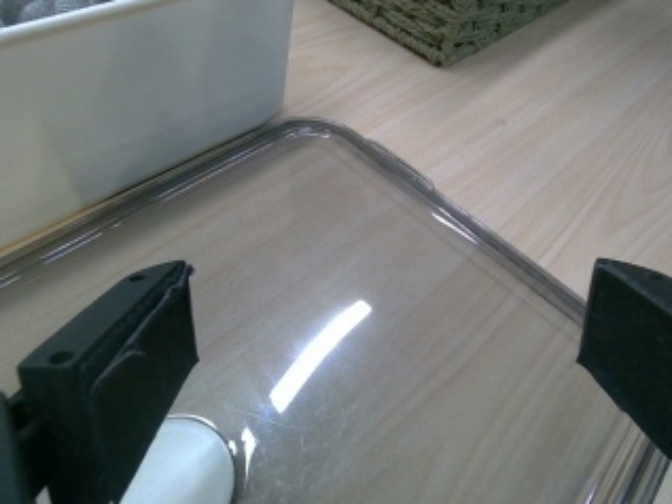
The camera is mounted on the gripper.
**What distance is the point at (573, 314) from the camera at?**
around 0.178 meters

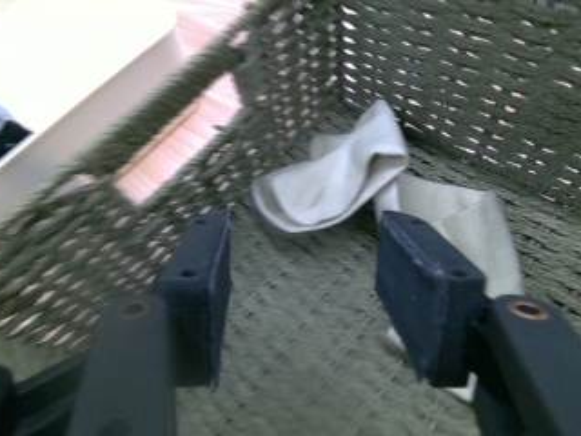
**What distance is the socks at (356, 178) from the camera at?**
around 0.214 meters

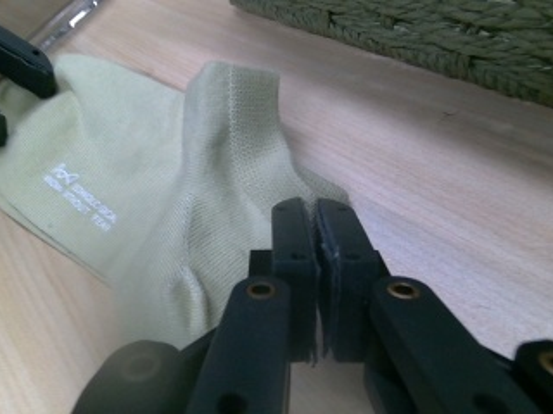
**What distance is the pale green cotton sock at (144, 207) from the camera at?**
around 0.128 meters

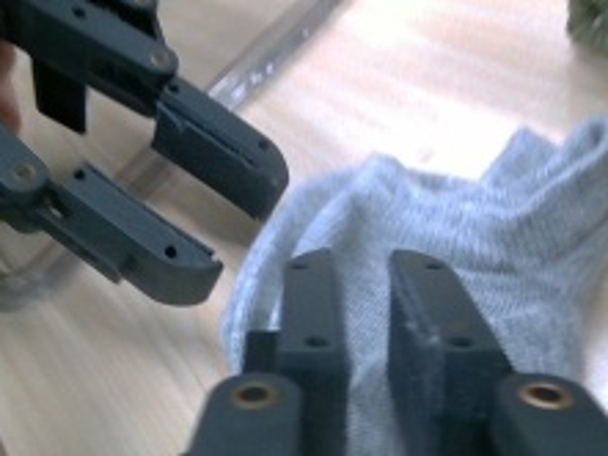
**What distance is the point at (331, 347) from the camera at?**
around 0.074 meters

